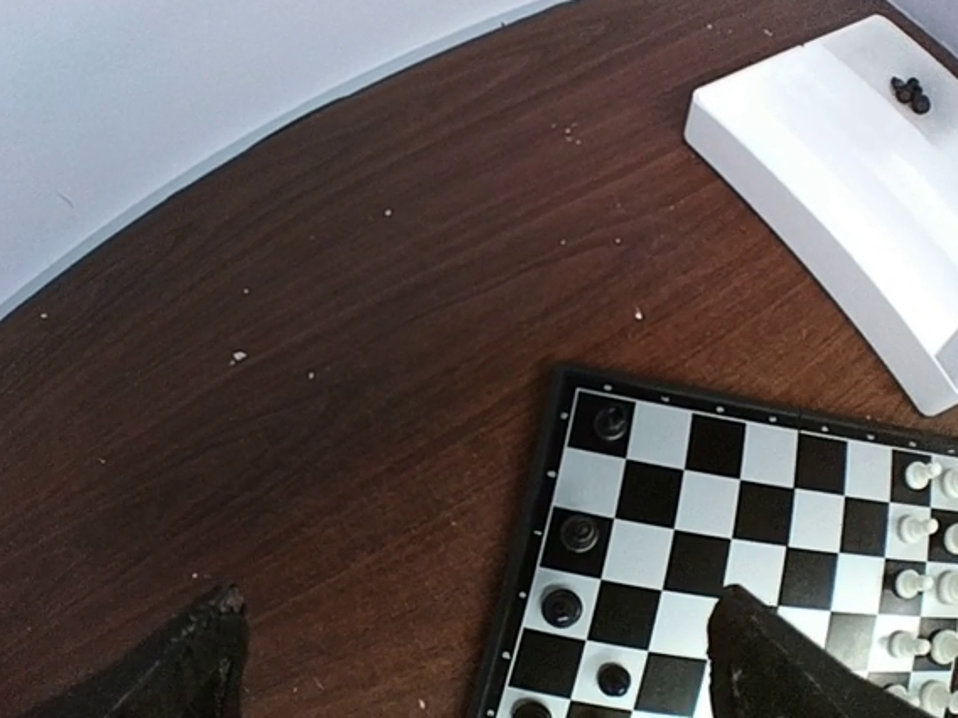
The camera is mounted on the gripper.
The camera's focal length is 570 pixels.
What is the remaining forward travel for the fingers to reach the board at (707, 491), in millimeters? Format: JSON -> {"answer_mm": 148}
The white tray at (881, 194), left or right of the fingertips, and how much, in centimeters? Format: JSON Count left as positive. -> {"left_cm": -30.3}
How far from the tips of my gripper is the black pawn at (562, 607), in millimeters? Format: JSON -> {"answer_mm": 182}
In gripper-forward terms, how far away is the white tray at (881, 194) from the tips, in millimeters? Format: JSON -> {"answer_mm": 295}
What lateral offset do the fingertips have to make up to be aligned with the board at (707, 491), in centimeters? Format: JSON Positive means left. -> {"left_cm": -11.8}
